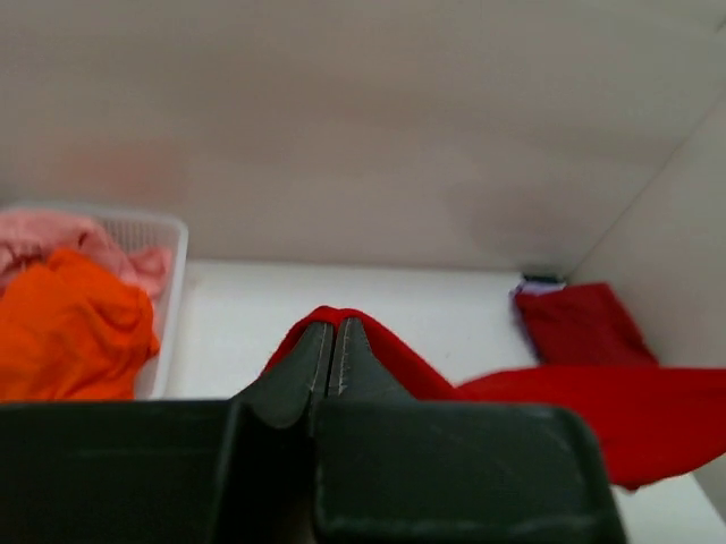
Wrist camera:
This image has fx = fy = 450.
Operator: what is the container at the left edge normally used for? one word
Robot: storage
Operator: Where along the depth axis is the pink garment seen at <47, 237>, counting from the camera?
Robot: about 0.630 m
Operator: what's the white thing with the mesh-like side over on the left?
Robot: it's a white plastic basket.
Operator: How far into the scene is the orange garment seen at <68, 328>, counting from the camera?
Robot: about 0.561 m
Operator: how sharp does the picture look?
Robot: a bit soft and blurry
